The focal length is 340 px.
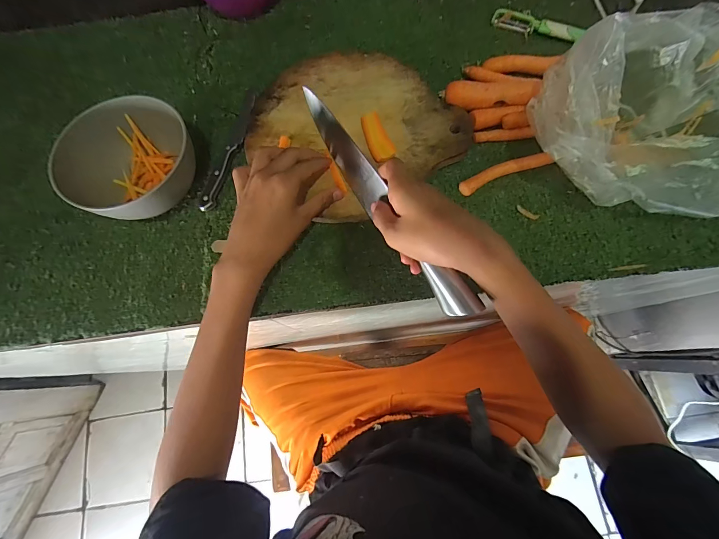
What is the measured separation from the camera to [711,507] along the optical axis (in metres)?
0.247

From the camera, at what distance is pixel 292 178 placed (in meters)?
0.329

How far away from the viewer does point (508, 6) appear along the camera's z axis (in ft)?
1.552

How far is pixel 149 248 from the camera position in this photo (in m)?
0.401

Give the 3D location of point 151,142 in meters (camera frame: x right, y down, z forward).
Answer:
(-0.263, -0.161, 0.426)

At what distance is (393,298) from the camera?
36.6cm

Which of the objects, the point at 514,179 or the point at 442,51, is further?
the point at 442,51

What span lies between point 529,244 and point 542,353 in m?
0.137

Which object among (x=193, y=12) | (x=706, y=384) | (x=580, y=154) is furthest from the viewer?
(x=706, y=384)

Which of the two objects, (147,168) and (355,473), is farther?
(147,168)

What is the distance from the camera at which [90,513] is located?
1244 mm

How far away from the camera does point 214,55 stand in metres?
0.479

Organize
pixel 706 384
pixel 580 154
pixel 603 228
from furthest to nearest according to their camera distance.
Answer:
pixel 706 384 → pixel 603 228 → pixel 580 154

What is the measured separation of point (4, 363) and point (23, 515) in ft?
2.147

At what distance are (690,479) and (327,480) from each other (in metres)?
0.350

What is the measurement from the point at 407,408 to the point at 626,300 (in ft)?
3.391

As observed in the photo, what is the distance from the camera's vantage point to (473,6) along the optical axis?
47.1cm

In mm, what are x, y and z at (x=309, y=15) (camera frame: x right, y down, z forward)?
(-71, -367, 486)

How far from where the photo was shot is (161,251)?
400 mm

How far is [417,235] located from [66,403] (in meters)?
1.500

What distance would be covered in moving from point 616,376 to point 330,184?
33.3 centimetres

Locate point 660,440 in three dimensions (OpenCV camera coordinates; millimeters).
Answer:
(244, 138, 273)

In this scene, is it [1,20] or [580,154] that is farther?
[1,20]
